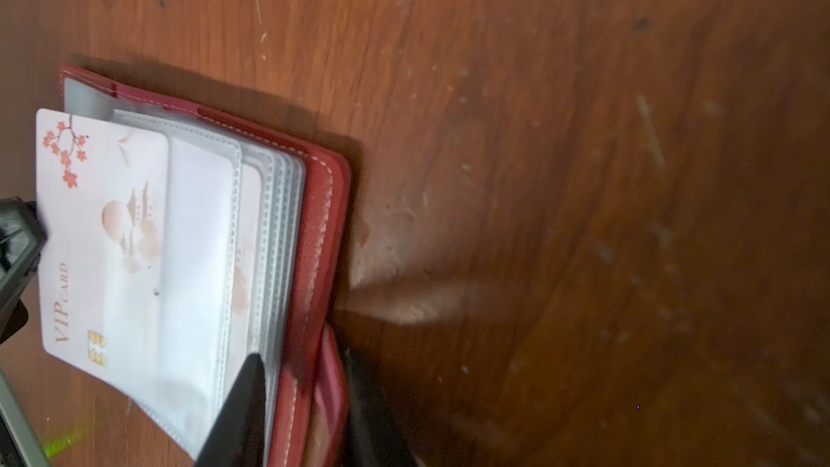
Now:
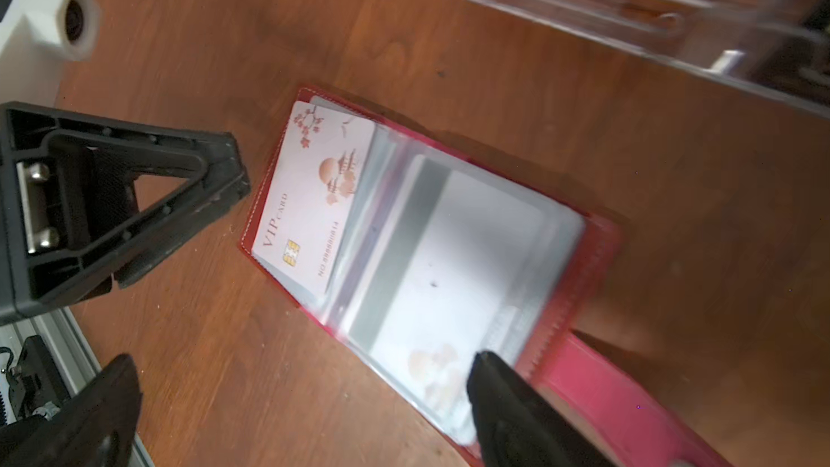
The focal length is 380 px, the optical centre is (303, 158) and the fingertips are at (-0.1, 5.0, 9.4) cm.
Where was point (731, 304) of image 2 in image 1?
[497, 243]
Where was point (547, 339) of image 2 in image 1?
[296, 341]
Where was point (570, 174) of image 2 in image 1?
[295, 96]
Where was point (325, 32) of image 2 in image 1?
out of view
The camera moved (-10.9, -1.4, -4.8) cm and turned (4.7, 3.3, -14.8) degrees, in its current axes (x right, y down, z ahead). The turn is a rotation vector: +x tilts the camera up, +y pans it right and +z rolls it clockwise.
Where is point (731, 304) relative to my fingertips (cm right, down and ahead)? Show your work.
In image 1: (497, 243)
Lens distortion: small
With the camera's turn undone = (497, 243) rotated by (-4.7, -3.3, 14.8) degrees = (443, 318)
Parallax in x = 443 − 731 = -288 px
Pixels from centre = 443 − 303 = 140 px
Depth = (focal length × move right − pixels from centre × move ahead) ÷ parallax = (380 × (-10.9) − 140 × (-4.8)) ÷ (-288) = (-4142 − (-672)) ÷ (-288) = -3470 ÷ (-288) = 12.0 cm
Right of the camera ≈ 13.6 cm
Down from the camera ≈ 4.3 cm
Offset = (right, down, depth) − fingertips = (13.6, 4.3, 12.0) − (-0.1, 5.0, 9.4) = (13.7, -0.7, 2.6) cm
Between the fingers? no
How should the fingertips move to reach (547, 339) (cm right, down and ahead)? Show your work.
In image 1: (296, 341)
Lens distortion: small
With the camera's turn undone = (296, 341) rotated by (-4.7, -3.3, 14.8) degrees = (220, 371)
Parallax in x = 220 − 547 = -327 px
Pixels from centre = 220 − 303 = -83 px
Depth = (focal length × move right − pixels from centre × move ahead) ÷ parallax = (380 × (-10.9) − (-83) × (-4.8)) ÷ (-327) = (-4142 − 398.4) ÷ (-327) = -4540.4 ÷ (-327) = 13.9 cm
Right of the camera ≈ 9.0 cm
Down from the camera ≈ 6.2 cm
Offset = (right, down, depth) − fingertips = (9.0, 6.2, 13.9) − (-0.1, 5.0, 9.4) = (9.1, 1.2, 4.5) cm
Between the fingers? no
